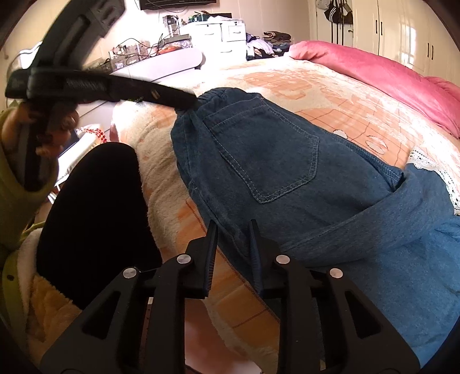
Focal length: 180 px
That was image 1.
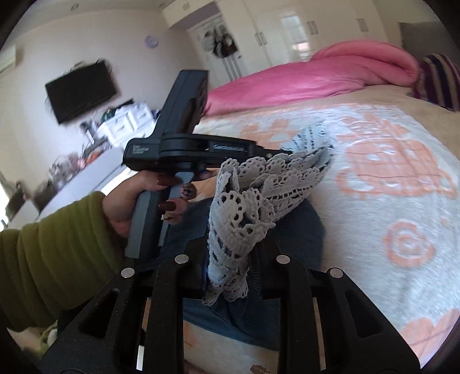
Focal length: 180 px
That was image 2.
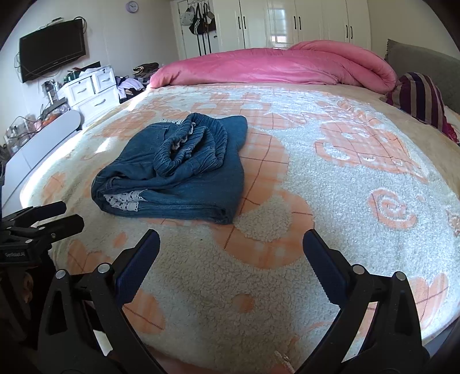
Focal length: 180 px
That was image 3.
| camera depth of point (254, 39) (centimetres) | 191.6 |
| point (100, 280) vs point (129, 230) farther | point (129, 230) |
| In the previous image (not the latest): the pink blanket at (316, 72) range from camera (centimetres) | 66.5 |
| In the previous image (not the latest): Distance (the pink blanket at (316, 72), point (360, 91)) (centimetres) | 25.9 |
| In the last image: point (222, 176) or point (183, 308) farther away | point (222, 176) |
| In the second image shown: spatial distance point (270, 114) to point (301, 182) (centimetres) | 60.8 |
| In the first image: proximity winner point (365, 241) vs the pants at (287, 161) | point (365, 241) |
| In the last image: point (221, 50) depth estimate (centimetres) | 211.7 |
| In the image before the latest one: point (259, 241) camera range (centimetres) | 9.4 |
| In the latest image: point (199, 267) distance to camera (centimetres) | 13.5 |
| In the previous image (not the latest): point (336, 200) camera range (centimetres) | 21.3 |
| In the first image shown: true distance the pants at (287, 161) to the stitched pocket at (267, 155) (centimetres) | 2.0 |
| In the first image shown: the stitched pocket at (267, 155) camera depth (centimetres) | 16.9 |
